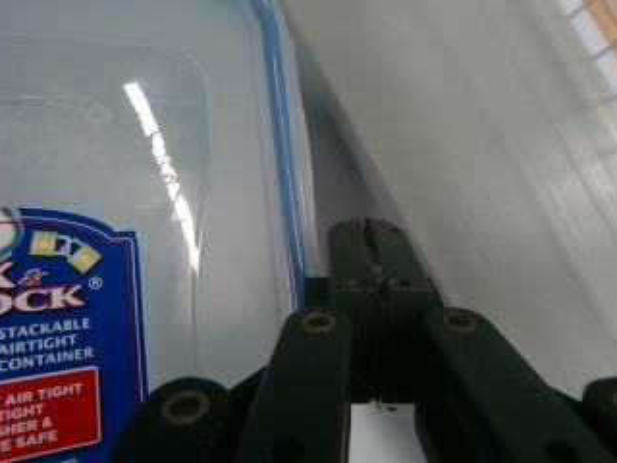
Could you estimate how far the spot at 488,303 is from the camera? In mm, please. About 169 mm
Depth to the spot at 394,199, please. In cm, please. About 17.0 cm
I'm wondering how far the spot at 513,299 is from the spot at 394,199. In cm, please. About 6.6 cm
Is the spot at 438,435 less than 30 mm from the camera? No
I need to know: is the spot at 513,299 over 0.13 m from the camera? Yes
